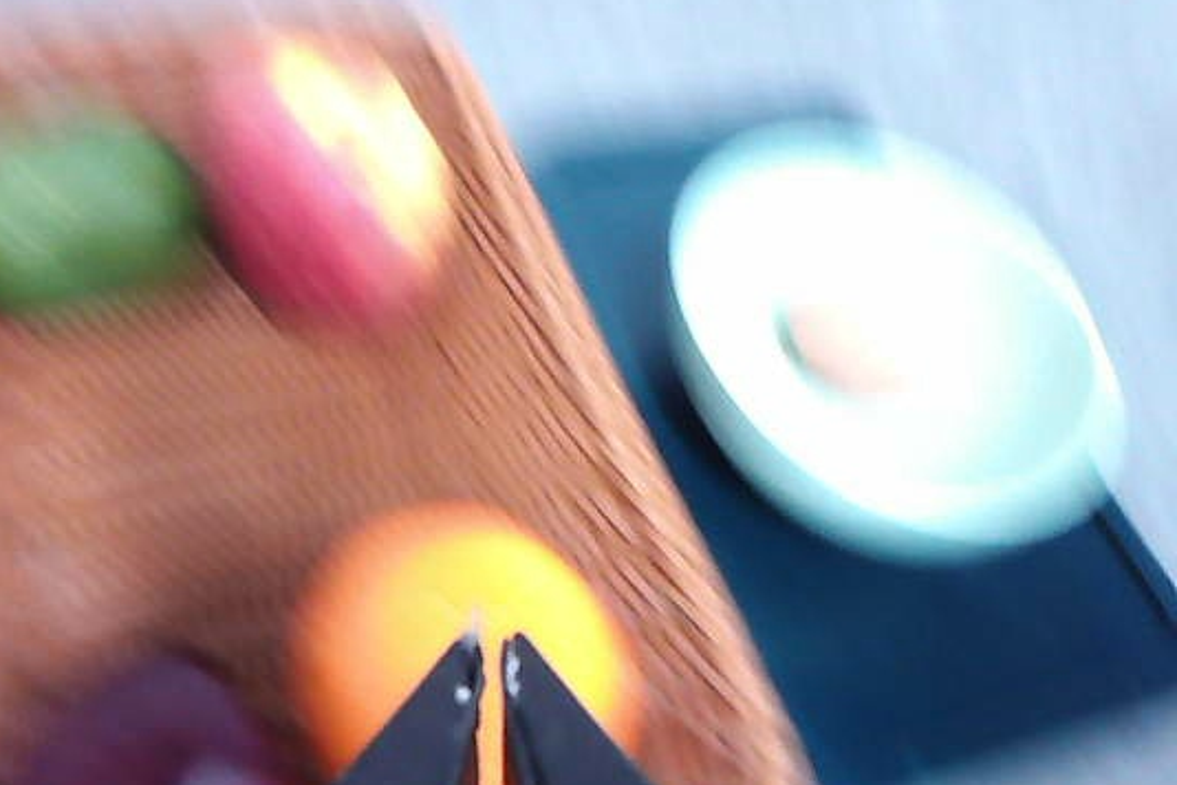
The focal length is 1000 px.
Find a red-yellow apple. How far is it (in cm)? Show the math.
Location: (327, 175)
Opposite edges: (206, 179), (450, 179)
Span in pixels = 450 - 206 = 244 px
Actual span ≈ 7.6 cm
Distance = focal length · actual span / span in pixels = 1000 · 7.6 / 244 = 31.1 cm
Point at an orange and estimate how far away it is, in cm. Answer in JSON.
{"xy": [430, 572], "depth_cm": 23.8}
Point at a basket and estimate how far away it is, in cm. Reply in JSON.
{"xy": [47, 499], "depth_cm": 29.1}
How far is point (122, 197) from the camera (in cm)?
29.6
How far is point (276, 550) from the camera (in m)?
0.30
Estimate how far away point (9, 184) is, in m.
0.29
